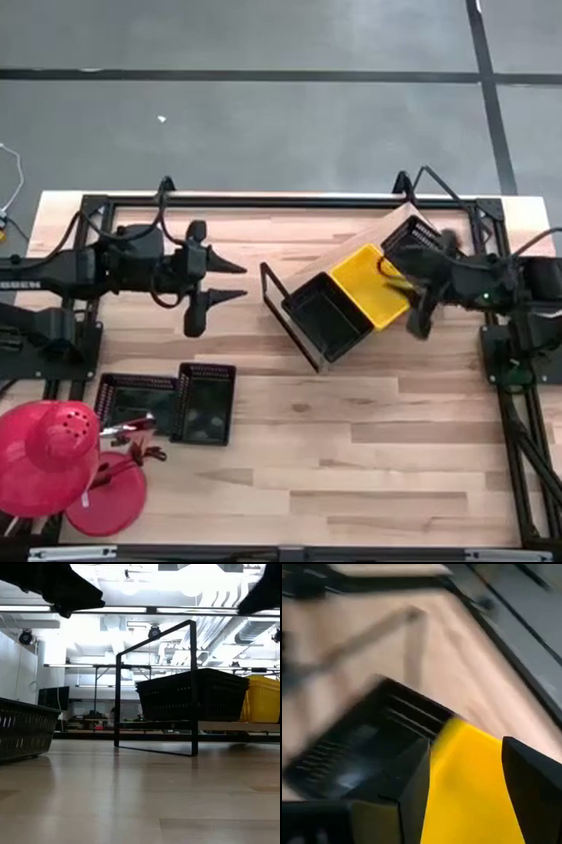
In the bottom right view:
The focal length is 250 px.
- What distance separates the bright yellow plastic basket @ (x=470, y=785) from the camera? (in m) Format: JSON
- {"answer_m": 0.288}
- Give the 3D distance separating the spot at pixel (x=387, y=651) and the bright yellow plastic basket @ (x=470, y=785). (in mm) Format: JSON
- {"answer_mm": 336}
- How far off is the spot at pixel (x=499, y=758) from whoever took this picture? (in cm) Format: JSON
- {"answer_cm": 26.9}
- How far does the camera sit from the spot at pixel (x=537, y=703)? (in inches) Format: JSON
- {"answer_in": 18.6}
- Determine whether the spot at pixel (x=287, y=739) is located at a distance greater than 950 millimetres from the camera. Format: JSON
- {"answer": false}
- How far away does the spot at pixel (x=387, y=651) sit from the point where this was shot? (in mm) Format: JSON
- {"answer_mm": 526}
